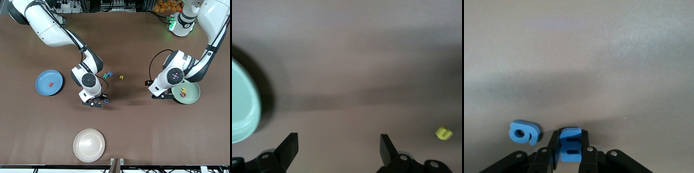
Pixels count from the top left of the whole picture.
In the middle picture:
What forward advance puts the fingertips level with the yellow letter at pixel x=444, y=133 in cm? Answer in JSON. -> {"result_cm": 11.0}
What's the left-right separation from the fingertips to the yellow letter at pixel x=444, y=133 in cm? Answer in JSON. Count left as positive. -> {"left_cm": -20.3}
